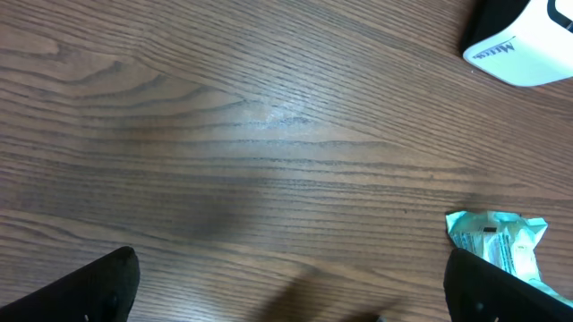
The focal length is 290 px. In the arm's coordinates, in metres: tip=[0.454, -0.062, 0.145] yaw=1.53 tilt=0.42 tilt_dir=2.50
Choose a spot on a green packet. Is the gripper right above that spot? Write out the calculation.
Green packet: at (498, 235)
Going straight down, the gripper lands at: (241, 182)
Offset right in the picture ≈ 0.216 m
Offset up in the picture ≈ -0.044 m
Picture right, in the arm's axes = (cos(yaw), sin(yaw)) = (cos(1.53), sin(1.53)) = (0.041, 0.999)
Picture up, in the arm's axes = (-sin(yaw), cos(yaw)) = (-0.999, 0.041)
Move = offset right · picture right + offset up · picture up = 0.216 · (0.041, 0.999) + (-0.044) · (-0.999, 0.041) = (0.053, 0.214) m
Goal = tip + move = (0.454, -0.062) + (0.053, 0.214) = (0.507, 0.152) m
Distance to move = √(0.053² + 0.214²) = 0.220 m
Lined up (within 0.02 m)? 0.220 ≥ 0.02, so no
